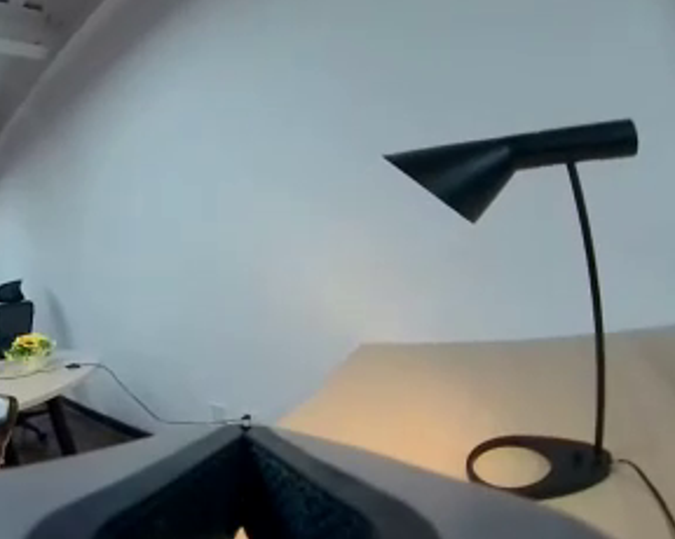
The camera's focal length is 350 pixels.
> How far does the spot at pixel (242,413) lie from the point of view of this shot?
Around 1579 mm.
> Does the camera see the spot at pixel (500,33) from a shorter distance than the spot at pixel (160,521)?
No.
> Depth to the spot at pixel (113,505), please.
Around 51 mm.
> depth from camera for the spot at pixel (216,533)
Around 81 mm.
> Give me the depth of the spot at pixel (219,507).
Around 82 mm.
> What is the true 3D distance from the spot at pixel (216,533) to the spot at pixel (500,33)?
Around 1291 mm.
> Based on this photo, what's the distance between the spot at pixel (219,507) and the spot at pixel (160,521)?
Around 26 mm.
